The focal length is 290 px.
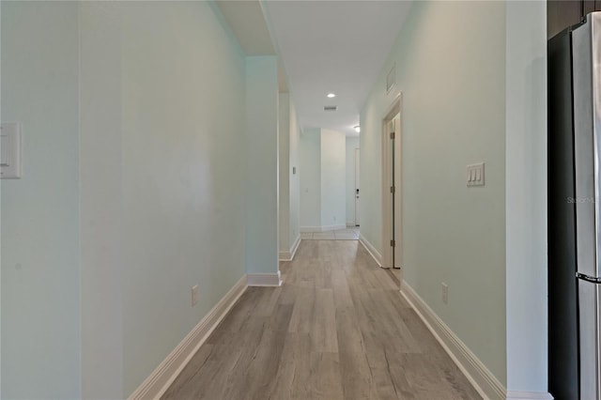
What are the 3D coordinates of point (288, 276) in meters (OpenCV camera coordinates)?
(-0.14, 0.94, 3.61)

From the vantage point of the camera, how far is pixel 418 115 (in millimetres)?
2463

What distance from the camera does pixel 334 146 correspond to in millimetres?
7879

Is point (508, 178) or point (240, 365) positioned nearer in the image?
point (508, 178)

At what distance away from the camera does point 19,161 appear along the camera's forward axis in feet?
1.94

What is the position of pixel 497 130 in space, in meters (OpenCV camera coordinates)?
(0.90, -0.32, 1.34)

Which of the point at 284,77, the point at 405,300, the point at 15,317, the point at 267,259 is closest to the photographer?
the point at 15,317

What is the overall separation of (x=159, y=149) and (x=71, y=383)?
1.09 meters

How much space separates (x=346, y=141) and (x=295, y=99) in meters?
3.98

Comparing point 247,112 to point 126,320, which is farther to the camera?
point 247,112

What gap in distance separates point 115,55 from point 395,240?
3.78 m

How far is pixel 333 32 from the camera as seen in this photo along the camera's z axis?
300 cm

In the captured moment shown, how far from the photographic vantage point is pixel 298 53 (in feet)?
11.3

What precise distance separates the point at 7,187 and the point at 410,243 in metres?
2.66

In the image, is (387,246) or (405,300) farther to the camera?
(387,246)

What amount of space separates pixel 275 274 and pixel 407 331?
5.03 feet

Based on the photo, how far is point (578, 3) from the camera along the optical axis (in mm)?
1212

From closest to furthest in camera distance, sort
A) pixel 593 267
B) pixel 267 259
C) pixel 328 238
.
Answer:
pixel 593 267 → pixel 267 259 → pixel 328 238

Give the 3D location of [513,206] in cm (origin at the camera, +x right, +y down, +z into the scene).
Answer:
(93, 3, 128)

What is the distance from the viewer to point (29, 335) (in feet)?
1.99

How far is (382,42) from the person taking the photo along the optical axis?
320 cm

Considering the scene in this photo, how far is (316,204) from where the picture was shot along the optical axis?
25.1ft

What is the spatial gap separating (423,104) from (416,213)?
0.90 m
